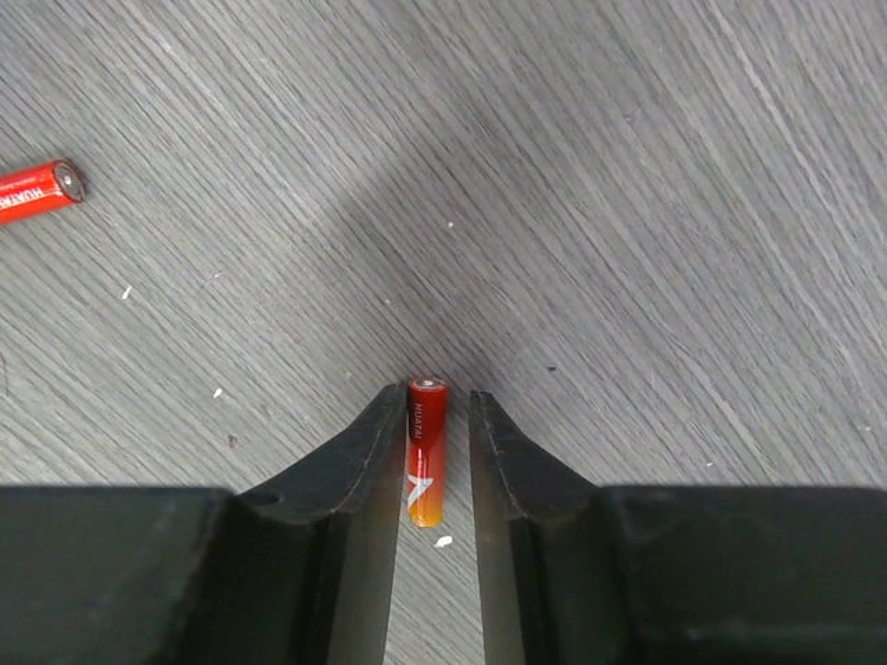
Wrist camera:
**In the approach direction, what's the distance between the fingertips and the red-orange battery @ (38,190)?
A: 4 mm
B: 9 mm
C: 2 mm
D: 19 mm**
D

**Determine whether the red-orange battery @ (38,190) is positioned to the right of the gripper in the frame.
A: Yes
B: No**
B

